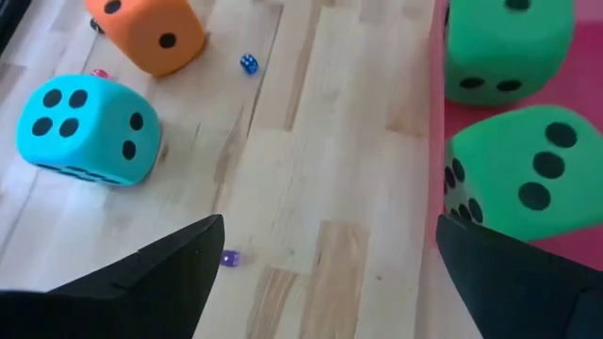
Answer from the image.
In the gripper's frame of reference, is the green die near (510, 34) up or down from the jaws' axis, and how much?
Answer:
up 74 mm
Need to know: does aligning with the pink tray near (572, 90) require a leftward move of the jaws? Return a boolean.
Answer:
false
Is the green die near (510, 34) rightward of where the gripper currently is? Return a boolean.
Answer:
true
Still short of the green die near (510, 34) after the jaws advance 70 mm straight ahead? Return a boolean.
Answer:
true
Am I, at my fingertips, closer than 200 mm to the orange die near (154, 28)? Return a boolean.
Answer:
false
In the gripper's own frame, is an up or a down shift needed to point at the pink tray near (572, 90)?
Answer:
up
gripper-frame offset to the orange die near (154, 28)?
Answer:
left 153 mm, up 85 mm and forward 218 mm
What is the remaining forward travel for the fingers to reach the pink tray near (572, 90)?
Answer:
182 mm
